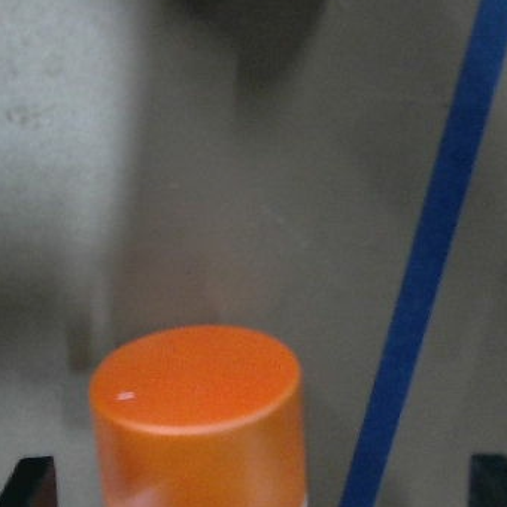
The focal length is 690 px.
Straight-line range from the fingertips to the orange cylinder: 1.3 inches.
